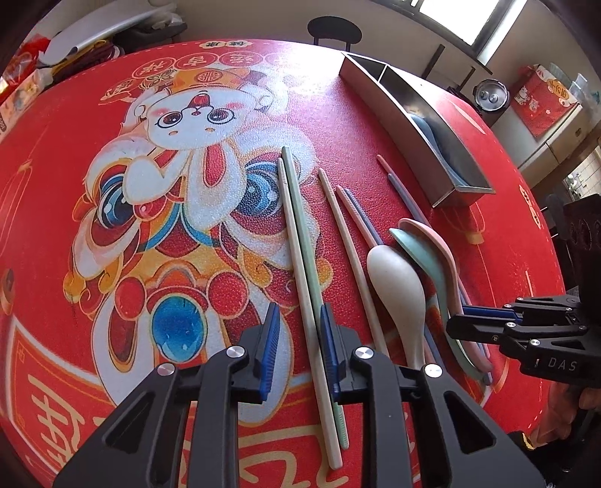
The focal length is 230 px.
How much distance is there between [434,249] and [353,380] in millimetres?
109

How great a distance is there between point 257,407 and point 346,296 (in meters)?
0.088

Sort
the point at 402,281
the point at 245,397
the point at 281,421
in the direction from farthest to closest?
the point at 402,281 > the point at 281,421 > the point at 245,397

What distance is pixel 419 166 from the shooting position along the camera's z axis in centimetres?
20.1

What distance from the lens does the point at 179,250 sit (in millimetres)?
133

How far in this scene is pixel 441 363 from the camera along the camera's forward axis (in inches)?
5.29

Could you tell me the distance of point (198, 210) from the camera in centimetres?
14.7

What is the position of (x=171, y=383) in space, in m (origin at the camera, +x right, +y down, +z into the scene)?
(-0.042, 0.044, 0.059)

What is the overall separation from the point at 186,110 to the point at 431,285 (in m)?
0.282

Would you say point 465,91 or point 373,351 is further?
point 465,91

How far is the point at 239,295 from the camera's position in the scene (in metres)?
0.131

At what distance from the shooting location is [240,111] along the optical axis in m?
0.198

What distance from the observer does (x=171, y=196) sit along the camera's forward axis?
0.146 m

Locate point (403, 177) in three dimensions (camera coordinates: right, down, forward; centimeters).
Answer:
(10.5, -7.2, 20.6)

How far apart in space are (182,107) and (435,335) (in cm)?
31.6

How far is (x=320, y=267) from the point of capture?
14.9cm

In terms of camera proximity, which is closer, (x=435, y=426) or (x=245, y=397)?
(x=435, y=426)

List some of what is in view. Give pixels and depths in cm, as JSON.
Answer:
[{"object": "green chopsticks", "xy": [301, 240], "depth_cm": 15.1}]
